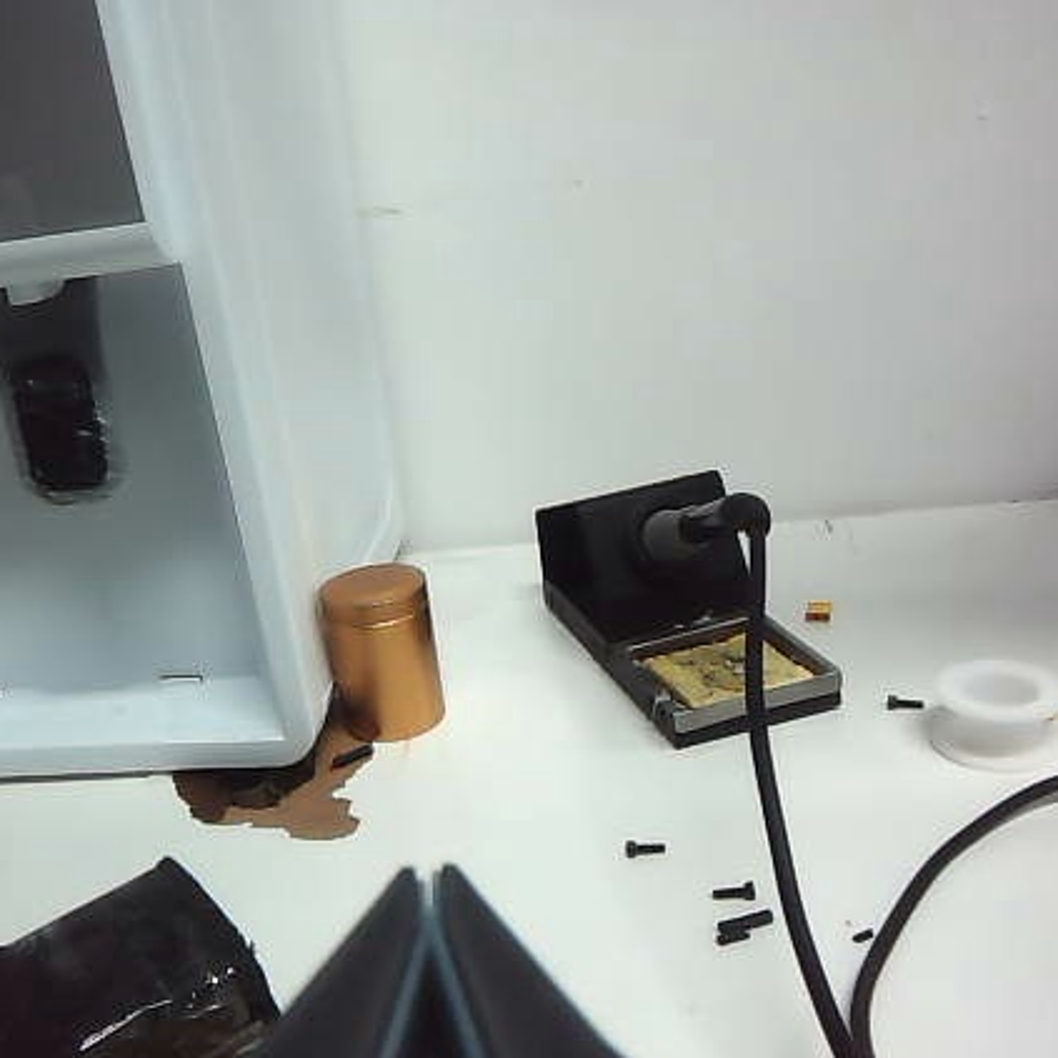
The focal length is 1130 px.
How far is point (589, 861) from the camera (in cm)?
38.1
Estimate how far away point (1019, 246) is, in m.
0.550
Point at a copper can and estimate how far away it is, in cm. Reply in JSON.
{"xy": [373, 606], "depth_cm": 45.0}
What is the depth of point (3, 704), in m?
0.517
